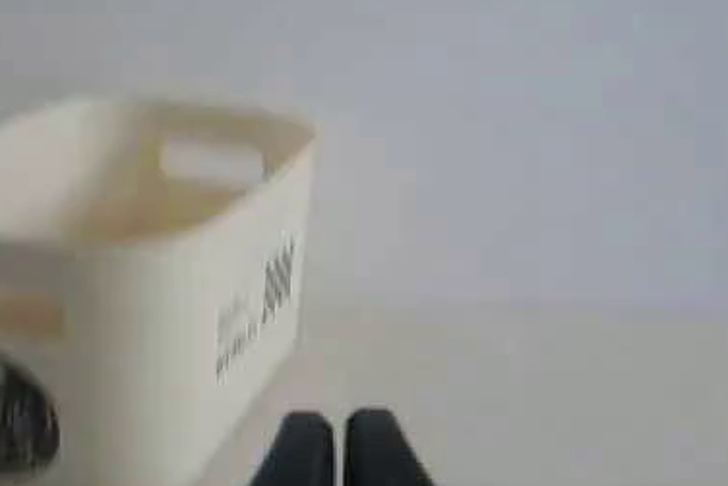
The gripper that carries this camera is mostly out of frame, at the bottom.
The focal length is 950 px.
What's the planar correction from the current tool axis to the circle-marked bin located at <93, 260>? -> The gripper should go 10.7 centimeters to the left and 8.7 centimeters down.
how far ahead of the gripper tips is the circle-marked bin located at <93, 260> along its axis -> 27.8 centimeters or so.
